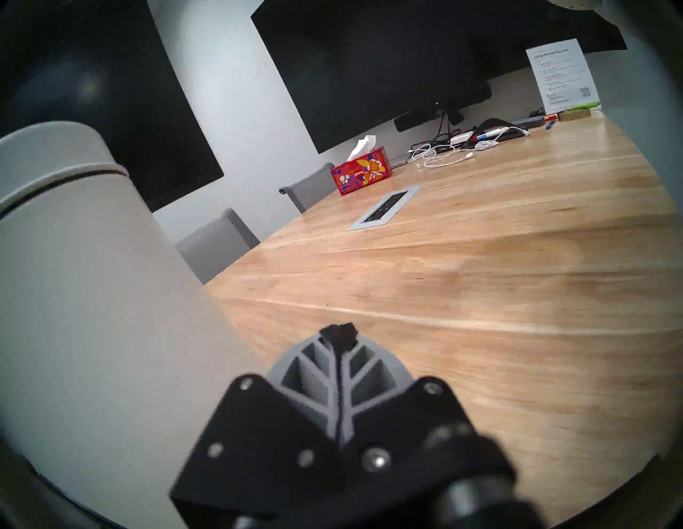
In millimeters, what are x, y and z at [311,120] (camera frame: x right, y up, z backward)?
(-172, 865, -1525)

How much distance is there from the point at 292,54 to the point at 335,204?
1018mm

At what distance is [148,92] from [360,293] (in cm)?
40.2

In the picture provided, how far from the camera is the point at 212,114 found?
2202 millimetres

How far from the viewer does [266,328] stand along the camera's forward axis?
39.9 centimetres

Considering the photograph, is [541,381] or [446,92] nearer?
[541,381]

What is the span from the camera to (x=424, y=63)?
1.021 meters

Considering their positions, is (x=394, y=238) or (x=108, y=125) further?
(x=394, y=238)

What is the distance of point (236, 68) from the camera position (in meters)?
1.745

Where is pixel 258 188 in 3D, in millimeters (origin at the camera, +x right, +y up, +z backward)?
(-792, 719, -2471)

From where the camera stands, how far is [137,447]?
0.087m

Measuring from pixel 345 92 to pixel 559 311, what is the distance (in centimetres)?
146.2

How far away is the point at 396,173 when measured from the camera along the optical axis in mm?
1030

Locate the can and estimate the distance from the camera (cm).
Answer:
(92, 295), 8.5 cm

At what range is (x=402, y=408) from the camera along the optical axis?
67mm

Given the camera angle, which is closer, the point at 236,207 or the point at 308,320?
the point at 308,320

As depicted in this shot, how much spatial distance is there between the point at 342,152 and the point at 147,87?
1.512 metres

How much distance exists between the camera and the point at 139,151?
0.954ft
